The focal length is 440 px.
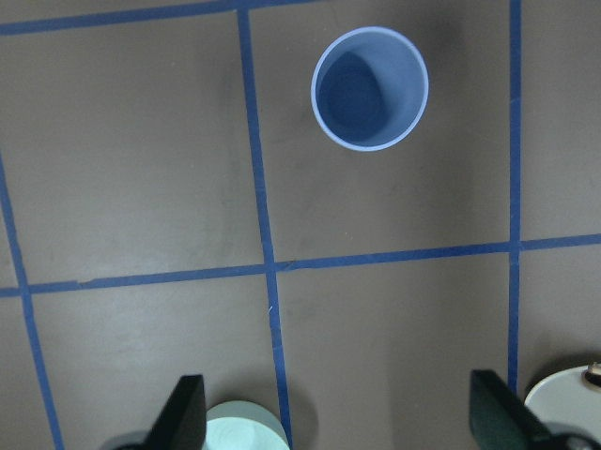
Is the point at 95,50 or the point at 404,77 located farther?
the point at 95,50

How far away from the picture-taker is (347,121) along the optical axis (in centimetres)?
39.2

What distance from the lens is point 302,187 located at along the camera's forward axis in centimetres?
40.6

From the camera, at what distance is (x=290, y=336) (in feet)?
1.44

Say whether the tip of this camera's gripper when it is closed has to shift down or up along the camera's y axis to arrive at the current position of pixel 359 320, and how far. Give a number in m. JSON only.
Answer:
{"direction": "down", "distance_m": 0.037}

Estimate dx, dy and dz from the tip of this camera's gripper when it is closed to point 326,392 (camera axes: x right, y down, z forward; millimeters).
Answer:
(13, 115, 290)

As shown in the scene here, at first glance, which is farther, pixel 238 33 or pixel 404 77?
pixel 238 33

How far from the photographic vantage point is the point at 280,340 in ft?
1.44

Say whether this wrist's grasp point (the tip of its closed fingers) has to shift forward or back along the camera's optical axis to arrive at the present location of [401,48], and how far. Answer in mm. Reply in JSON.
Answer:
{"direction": "forward", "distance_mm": 134}

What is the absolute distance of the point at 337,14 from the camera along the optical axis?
37.6 cm

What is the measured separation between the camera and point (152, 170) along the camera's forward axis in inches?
15.93

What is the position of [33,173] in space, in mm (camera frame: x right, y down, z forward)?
(-251, -48, 407)

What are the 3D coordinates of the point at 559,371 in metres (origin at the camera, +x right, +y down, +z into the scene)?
(0.261, 0.149, 0.441)

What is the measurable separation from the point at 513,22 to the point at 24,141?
449mm

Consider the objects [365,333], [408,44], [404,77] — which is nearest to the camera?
[408,44]

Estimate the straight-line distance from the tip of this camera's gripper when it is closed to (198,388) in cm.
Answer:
5.0

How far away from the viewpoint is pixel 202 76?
38.7 cm

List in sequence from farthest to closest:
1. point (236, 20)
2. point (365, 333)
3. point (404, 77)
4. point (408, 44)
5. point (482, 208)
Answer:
point (365, 333)
point (482, 208)
point (236, 20)
point (404, 77)
point (408, 44)

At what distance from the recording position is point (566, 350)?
0.44 m

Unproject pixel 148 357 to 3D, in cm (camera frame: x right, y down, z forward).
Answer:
(-15.6, 13.5, 44.4)

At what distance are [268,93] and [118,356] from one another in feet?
0.99

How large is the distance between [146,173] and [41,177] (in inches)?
3.89

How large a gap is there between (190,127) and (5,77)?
171mm

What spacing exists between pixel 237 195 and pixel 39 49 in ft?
0.71

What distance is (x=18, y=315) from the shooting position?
1.432ft

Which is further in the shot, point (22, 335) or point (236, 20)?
point (22, 335)

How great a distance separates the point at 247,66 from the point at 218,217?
0.14 metres
